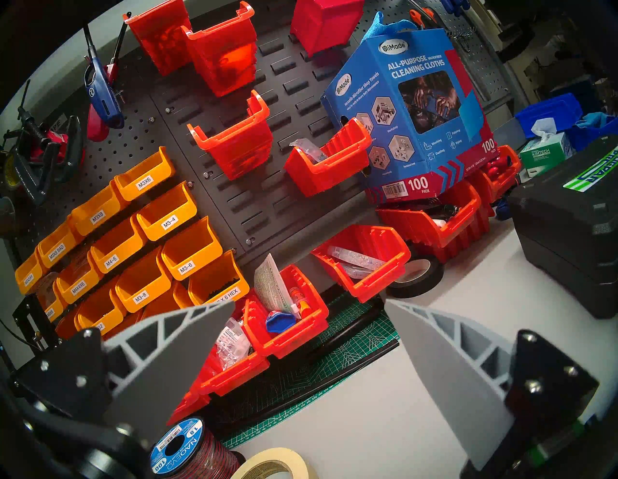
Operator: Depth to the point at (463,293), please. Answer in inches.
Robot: 13.8
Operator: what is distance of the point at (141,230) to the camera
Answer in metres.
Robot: 0.354
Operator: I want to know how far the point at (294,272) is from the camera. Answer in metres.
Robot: 0.412
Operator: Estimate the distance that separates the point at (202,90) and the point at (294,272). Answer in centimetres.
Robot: 39.6
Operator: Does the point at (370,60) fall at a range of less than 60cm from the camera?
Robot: Yes
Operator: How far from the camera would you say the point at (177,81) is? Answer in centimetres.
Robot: 40.7
